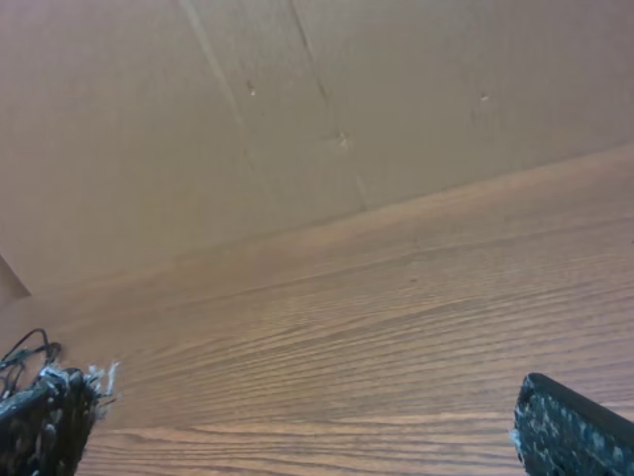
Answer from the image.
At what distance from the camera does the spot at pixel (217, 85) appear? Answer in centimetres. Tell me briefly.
61.1 centimetres.
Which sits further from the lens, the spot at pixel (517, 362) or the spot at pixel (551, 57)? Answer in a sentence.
The spot at pixel (551, 57), it's more distant.
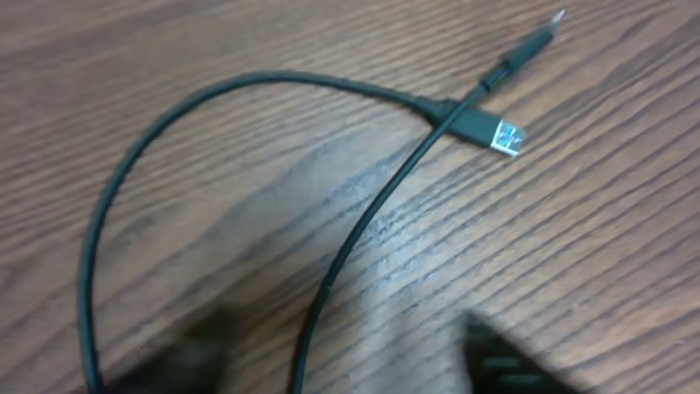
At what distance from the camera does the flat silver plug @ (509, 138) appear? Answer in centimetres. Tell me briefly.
15.5 centimetres.
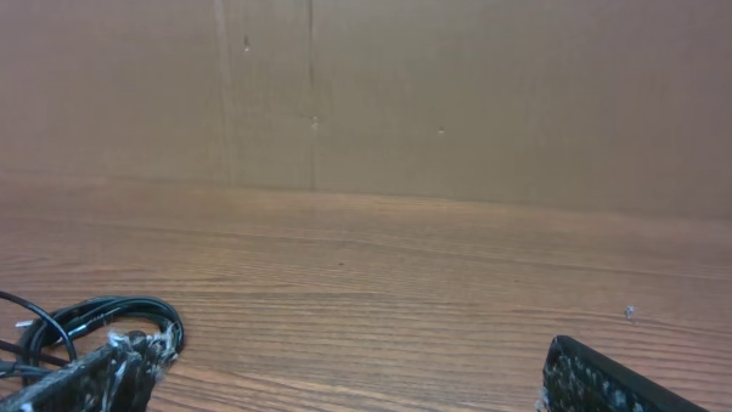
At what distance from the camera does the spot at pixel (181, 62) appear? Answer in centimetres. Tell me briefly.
59.3 centimetres.
